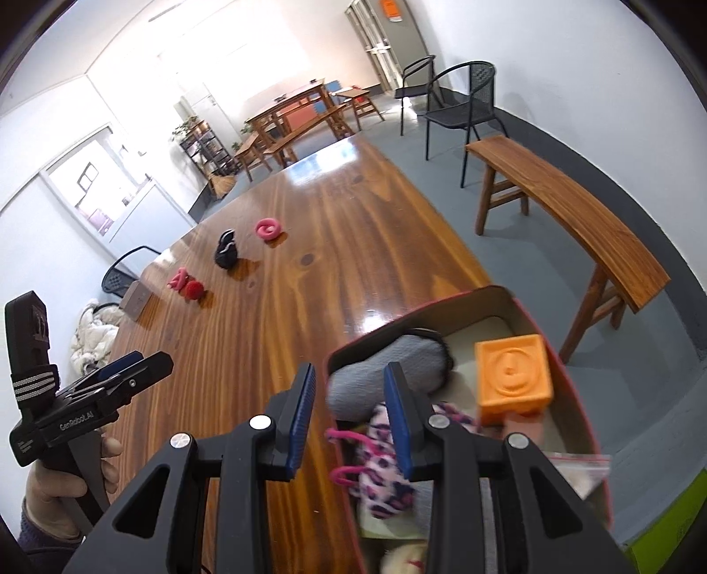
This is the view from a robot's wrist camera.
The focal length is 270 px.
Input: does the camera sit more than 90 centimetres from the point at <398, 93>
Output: Yes
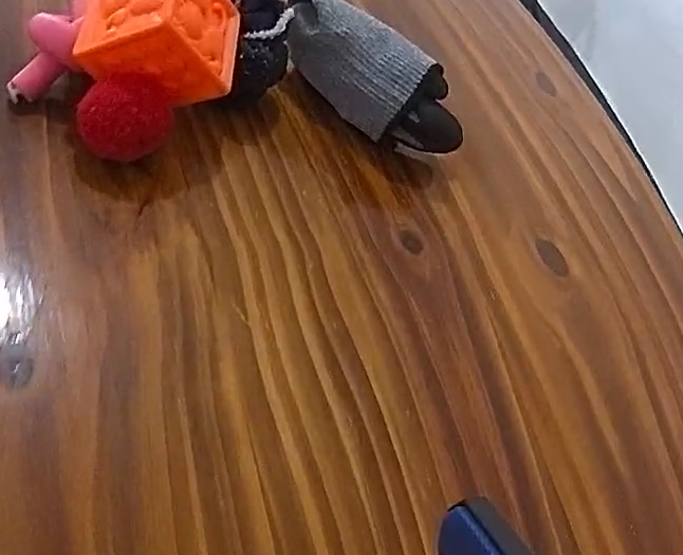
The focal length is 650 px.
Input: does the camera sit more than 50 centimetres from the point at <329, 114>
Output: No
